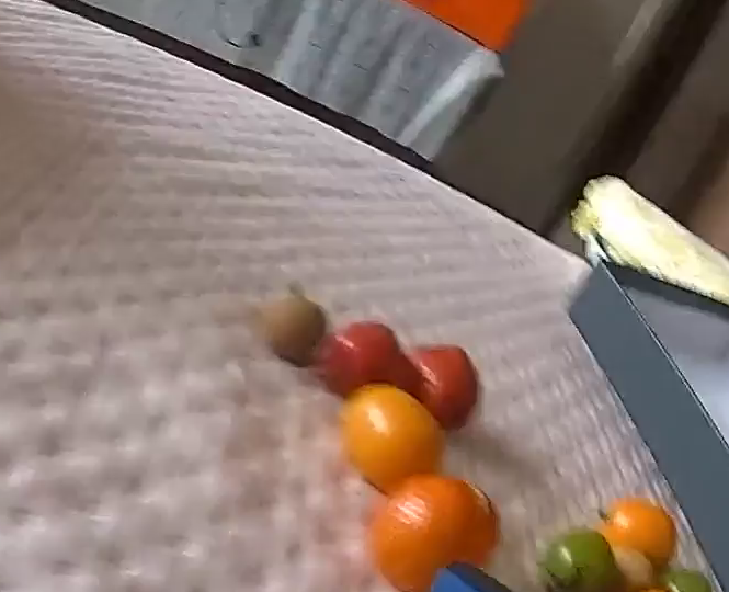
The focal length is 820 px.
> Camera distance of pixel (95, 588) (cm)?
17.7
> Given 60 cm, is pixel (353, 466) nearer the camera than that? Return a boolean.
True
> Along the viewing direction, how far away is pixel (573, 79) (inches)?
90.1
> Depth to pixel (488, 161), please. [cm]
239.5
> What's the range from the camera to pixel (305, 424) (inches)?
11.4
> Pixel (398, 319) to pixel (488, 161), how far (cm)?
205.6
